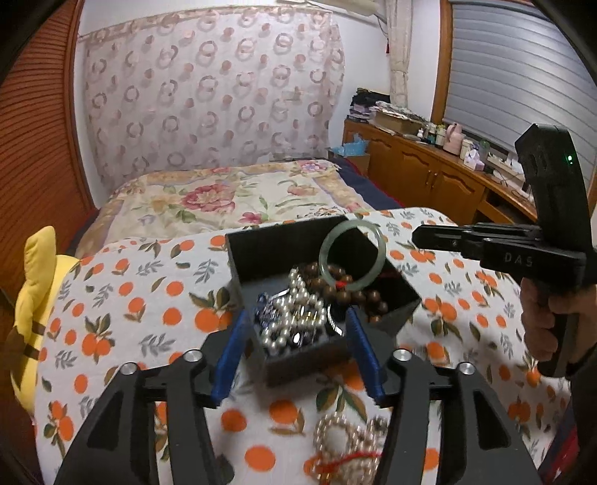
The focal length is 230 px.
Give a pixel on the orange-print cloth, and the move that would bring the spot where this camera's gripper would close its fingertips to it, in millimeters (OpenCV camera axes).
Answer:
[123,299], offset (-193, 15, 66)

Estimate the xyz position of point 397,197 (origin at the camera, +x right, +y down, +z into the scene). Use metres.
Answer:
(0.770, -0.434, 1.625)

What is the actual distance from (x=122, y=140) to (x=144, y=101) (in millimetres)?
373

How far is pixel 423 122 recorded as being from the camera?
1.440 metres

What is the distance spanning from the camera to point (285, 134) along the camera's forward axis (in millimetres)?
1883

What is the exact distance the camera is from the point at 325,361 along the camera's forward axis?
154 mm

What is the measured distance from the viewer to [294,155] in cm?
204.2

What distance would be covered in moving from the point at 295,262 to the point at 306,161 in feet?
4.284

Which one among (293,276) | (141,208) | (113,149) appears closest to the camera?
(293,276)

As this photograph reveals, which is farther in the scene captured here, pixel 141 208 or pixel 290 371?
pixel 141 208

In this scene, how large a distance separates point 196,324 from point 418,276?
25.8 cm

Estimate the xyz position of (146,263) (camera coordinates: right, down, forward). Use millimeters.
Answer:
(-189, 12, 242)

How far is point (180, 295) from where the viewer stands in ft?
0.698

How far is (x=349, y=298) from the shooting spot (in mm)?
199

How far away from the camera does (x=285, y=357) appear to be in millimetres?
120

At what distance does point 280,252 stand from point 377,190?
1052 mm

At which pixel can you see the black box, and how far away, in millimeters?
(261, 254), 225 millimeters

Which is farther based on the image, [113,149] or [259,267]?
[113,149]

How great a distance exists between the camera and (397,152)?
150.4 centimetres
